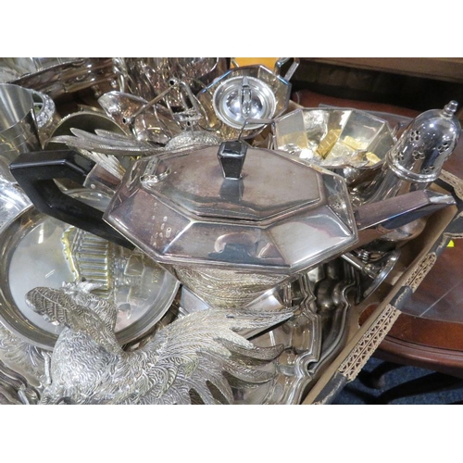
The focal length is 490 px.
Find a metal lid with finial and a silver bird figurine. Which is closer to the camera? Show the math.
Metal lid with finial: at (426, 144), depth: about 36.3 cm
Silver bird figurine: at (156, 362), depth: about 31.3 cm
Comparison: 31.3 < 36.3
Answer: silver bird figurine
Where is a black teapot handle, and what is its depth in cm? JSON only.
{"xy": [55, 197], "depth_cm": 33.7}
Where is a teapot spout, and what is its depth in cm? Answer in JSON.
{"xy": [396, 213], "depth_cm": 31.2}
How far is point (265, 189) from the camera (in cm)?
30.7
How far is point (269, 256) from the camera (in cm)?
29.5
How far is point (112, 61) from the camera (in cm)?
53.5
